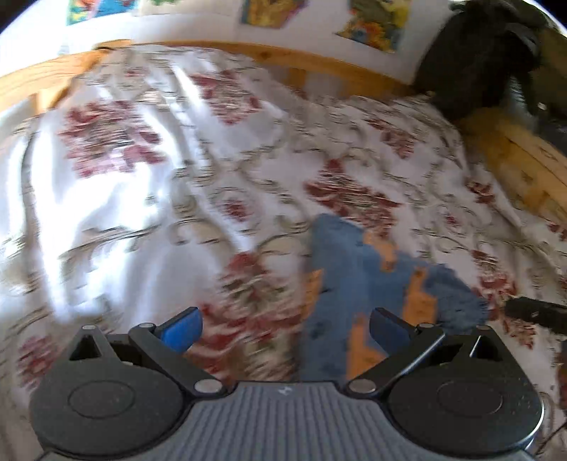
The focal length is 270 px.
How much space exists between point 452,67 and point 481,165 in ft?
0.943

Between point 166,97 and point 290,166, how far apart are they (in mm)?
242

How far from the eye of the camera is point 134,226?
0.745 ft

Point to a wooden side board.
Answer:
(521,167)

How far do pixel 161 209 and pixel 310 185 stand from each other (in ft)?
0.778

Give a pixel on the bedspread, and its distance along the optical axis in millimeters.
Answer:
(142, 199), 247 millimeters

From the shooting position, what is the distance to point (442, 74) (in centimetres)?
52.1

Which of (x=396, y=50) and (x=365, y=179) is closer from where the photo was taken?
(x=365, y=179)

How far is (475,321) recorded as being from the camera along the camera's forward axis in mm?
221

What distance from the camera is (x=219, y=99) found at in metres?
0.399

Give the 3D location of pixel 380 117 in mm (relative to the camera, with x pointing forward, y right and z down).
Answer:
(620, 255, -349)

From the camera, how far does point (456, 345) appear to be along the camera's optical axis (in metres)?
0.074

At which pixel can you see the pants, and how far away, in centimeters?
[358, 280], 22.9 centimeters

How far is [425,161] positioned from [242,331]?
53.5cm

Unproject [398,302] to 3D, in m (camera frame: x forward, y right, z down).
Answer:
(0.227, 0.105, 0.053)

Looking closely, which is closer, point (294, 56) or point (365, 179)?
point (365, 179)

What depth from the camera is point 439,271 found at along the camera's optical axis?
0.819ft

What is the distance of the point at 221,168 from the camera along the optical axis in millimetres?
364

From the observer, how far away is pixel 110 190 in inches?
8.49

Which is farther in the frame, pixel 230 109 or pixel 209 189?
pixel 230 109
